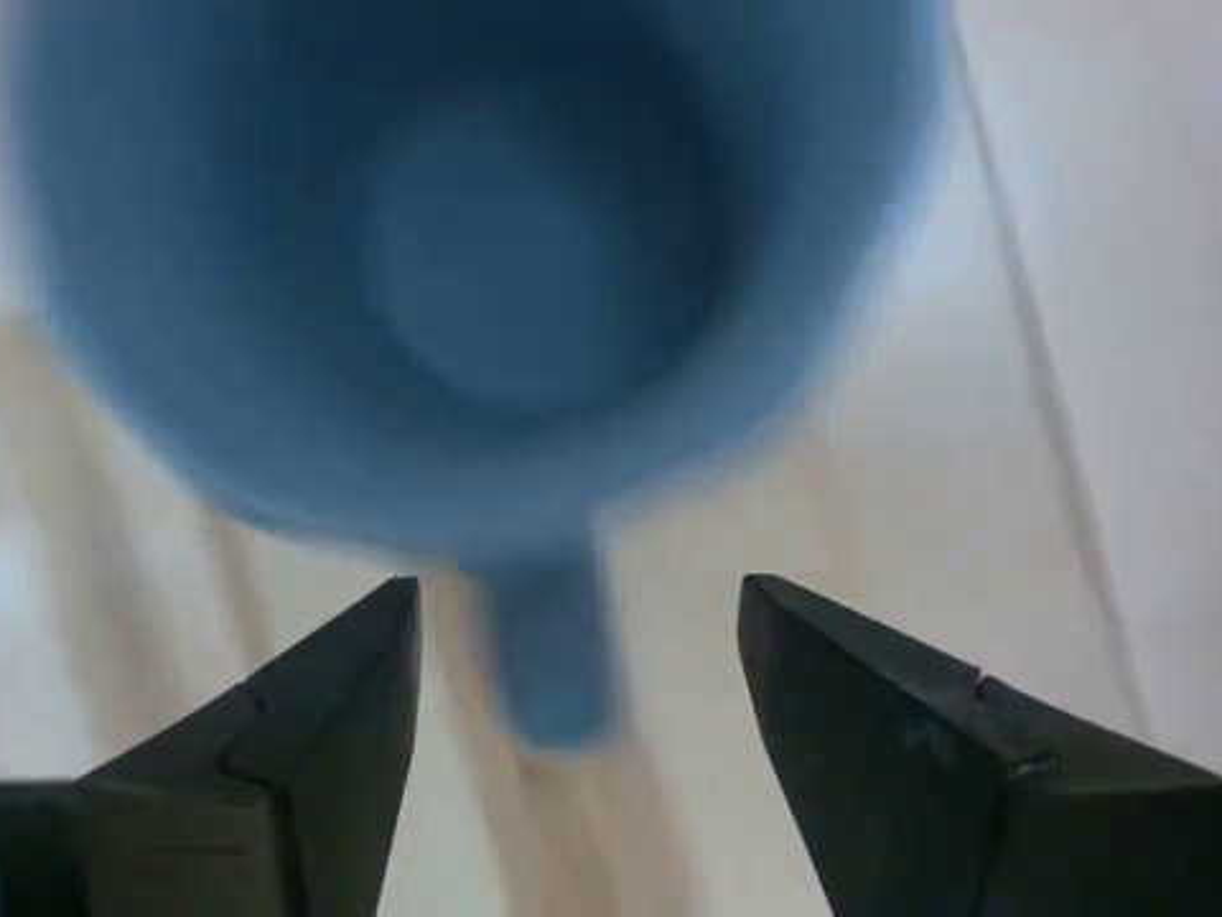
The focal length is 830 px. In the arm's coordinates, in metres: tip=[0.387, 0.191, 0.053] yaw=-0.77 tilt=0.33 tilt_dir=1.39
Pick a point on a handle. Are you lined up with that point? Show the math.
Handle: at (553, 653)
Going straight down, the gripper lands at: (608, 532)
Offset right in the picture ≈ -0.011 m
Offset up in the picture ≈ -0.026 m
Picture right, in the arm's axes = (cos(yaw), sin(yaw)) = (cos(-0.77), sin(-0.77)) = (0.718, -0.696)
Picture up, in the arm's axes = (-sin(yaw), cos(yaw)) = (0.696, 0.718)
Move = offset right × picture right + offset up × picture up = -0.011 × (0.718, -0.696) + (-0.026) × (0.696, 0.718) = (-0.026, -0.011) m
Goal = tip + move = (0.387, 0.191) + (-0.026, -0.011) = (0.361, 0.180) m
Length of the move = √((-0.026)² + (-0.011)²) = 0.028 m
Lined up (within 0.02 m)? 0.028 ≥ 0.02, so no
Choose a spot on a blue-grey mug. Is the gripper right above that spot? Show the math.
Blue-grey mug: at (456, 238)
Going straight down, the gripper lands at: (608, 532)
Offset right in the picture ≈ -0.031 m
Offset up in the picture ≈ 0.059 m
Picture right, in the arm's axes = (cos(yaw), sin(yaw)) = (cos(-0.77), sin(-0.77)) = (0.718, -0.696)
Picture up, in the arm's axes = (-sin(yaw), cos(yaw)) = (0.696, 0.718)
Move = offset right × picture right + offset up × picture up = -0.031 × (0.718, -0.696) + 0.059 × (0.696, 0.718) = (0.019, 0.064) m
Goal = tip + move = (0.387, 0.191) + (0.019, 0.064) = (0.406, 0.255) m
Length of the move = √(0.019² + 0.064²) = 0.067 m
Lined up (within 0.02 m)? 0.067 ≥ 0.02, so no
